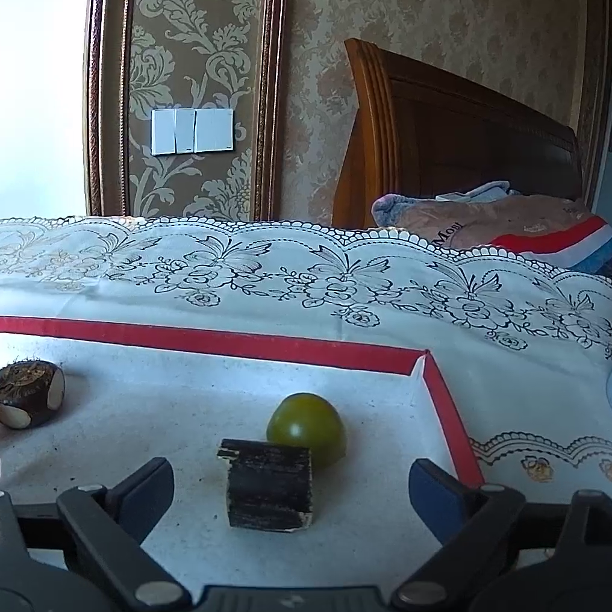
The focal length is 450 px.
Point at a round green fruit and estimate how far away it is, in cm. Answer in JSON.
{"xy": [305, 420], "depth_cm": 18.1}
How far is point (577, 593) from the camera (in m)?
0.049
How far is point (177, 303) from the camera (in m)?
0.333
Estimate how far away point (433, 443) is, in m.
0.202
